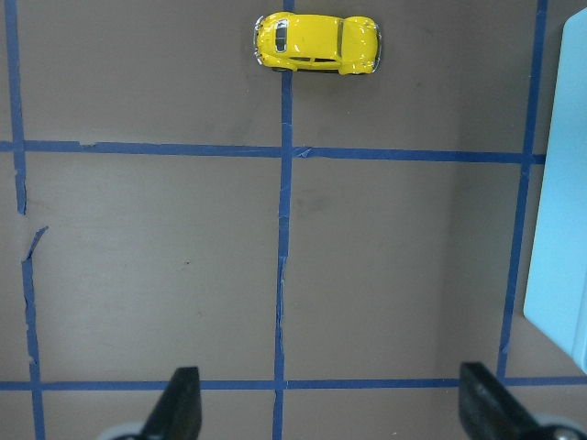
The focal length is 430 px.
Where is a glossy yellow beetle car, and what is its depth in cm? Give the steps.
Position in the image: (292, 41)
Edge pixels: (254, 40), (380, 47)
Span in pixels = √((380 - 254)² + (47 - 40)²) = 126 px
Real span ≈ 10.9 cm
Distance = focal length × real span / span in pixels = 430 × 10.9 / 126 = 37.2 cm
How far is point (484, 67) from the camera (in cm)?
40.1
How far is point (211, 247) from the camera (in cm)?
41.7
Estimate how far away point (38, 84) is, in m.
0.38
